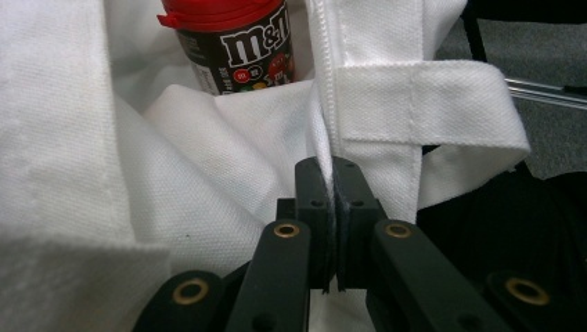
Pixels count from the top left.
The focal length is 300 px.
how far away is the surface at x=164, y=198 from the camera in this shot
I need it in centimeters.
8.7 cm, roughly.
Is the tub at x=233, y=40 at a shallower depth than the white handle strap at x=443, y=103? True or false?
False
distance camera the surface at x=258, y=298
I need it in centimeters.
5.1 cm from the camera.
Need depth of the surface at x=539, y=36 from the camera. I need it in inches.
It's roughly 47.0 in from the lens.
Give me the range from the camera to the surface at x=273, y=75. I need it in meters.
Looks like 0.178 m.
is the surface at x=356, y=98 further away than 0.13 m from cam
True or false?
False
